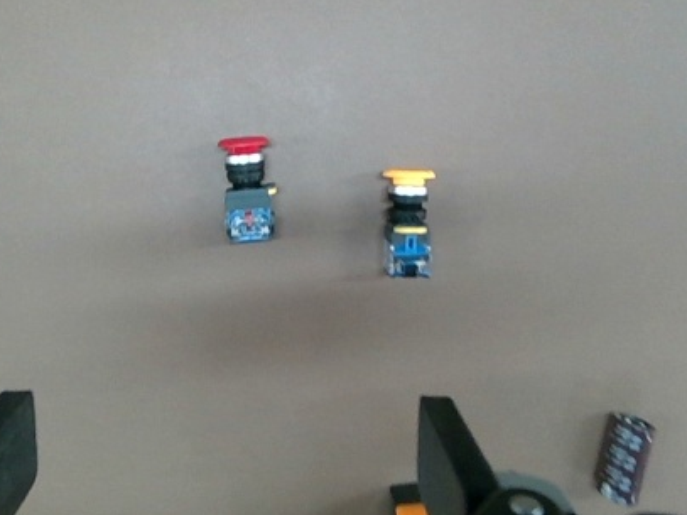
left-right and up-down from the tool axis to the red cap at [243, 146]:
left: 1.0 centimetres / up: 4.4 centimetres
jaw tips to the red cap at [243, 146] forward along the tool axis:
32.1 centimetres
